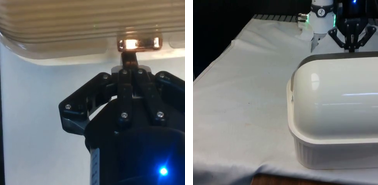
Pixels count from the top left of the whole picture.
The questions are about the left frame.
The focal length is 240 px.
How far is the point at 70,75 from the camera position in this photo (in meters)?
0.478

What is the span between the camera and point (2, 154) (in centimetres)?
154.0

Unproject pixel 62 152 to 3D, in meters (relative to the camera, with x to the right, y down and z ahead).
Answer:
(-0.068, 0.138, 0.538)

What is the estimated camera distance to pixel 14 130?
1.747ft

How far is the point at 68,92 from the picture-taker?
48.9 cm

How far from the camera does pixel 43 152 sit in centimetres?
54.3

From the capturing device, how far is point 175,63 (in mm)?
446

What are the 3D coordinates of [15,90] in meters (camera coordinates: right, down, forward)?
(-0.162, -0.004, 0.502)

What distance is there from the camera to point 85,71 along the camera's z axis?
1.545 feet

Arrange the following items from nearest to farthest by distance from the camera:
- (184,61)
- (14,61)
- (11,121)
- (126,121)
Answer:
(126,121) < (184,61) < (14,61) < (11,121)

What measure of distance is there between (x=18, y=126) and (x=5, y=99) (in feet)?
0.223

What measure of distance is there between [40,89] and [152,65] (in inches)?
9.14

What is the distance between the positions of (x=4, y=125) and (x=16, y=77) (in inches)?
4.70

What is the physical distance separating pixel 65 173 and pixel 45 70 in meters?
0.248

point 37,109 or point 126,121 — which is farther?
point 37,109

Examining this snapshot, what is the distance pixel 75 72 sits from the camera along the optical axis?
0.474 m

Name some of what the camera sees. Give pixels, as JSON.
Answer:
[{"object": "ribbed lid", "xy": [85, 22]}, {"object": "small copper handle", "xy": [139, 42]}]
